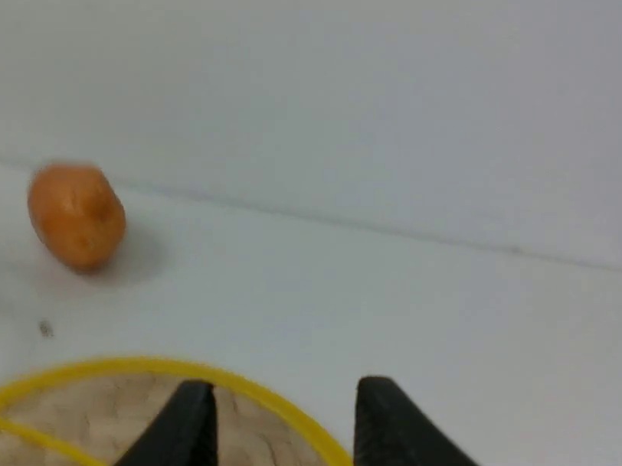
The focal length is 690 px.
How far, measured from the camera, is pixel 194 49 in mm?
558

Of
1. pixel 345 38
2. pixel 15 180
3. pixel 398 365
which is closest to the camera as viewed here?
pixel 398 365

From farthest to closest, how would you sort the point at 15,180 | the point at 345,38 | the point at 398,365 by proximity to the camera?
the point at 15,180
the point at 345,38
the point at 398,365

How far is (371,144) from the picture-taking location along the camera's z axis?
1.922ft

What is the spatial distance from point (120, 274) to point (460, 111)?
0.972ft

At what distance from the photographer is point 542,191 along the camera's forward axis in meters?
0.60

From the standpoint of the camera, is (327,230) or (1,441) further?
(327,230)

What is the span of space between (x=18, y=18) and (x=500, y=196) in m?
0.42

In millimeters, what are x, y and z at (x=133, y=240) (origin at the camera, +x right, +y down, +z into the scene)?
(-138, 6, 534)

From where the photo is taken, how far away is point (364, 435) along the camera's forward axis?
10.7cm

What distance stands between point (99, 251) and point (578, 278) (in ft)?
1.30

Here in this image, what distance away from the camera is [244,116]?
581 mm

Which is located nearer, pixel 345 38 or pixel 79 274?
pixel 79 274

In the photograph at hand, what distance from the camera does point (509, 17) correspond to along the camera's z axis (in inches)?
21.05

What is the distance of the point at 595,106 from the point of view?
1.842 ft

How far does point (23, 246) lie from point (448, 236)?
353 millimetres

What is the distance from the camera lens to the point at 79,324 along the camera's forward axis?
1.409 ft

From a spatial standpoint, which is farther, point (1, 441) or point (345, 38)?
point (345, 38)

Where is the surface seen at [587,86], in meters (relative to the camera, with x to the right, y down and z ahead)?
(0.212, -0.113, 0.554)

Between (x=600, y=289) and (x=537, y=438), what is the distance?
22.4 centimetres

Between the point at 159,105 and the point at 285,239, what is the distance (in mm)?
155

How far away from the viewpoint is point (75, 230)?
0.45 metres

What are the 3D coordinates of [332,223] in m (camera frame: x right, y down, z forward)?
(0.019, -0.008, 0.621)
